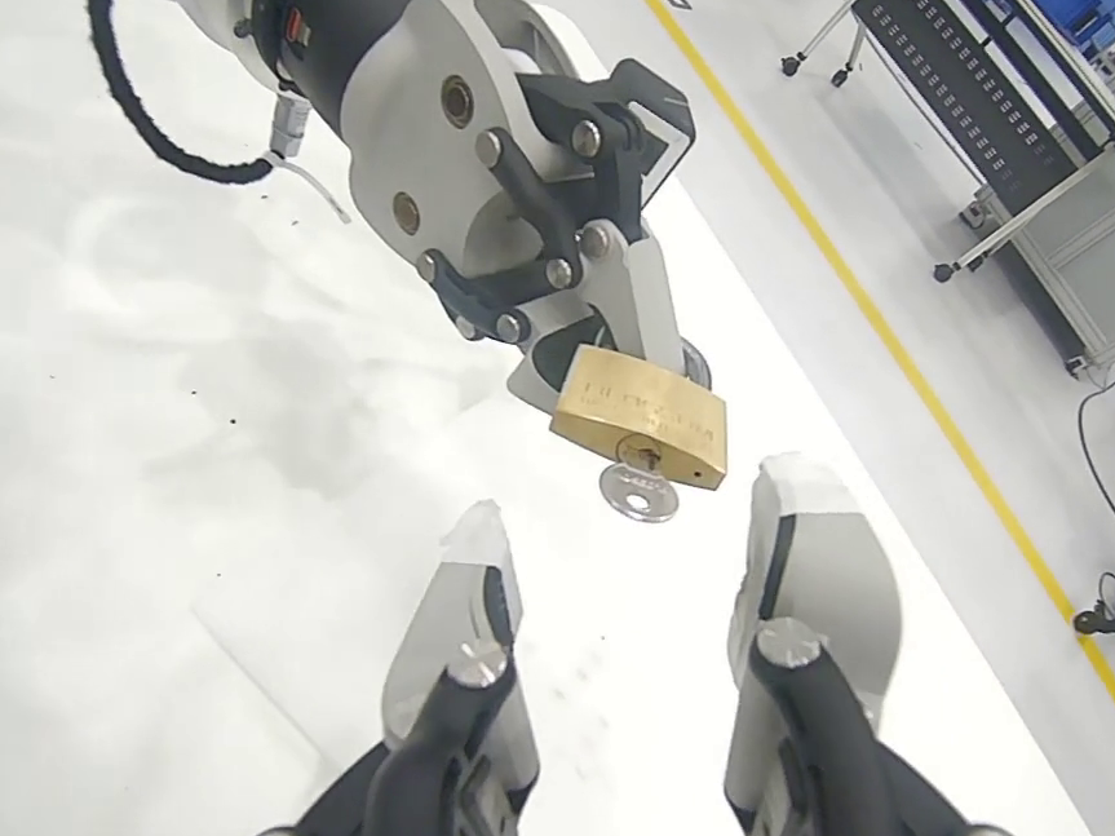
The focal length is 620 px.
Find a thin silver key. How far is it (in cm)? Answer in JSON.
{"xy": [641, 491], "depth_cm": 16.9}
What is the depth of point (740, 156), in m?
2.225
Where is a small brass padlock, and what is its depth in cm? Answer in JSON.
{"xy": [641, 412], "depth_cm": 15.7}
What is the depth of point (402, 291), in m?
0.388
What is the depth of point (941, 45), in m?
2.262
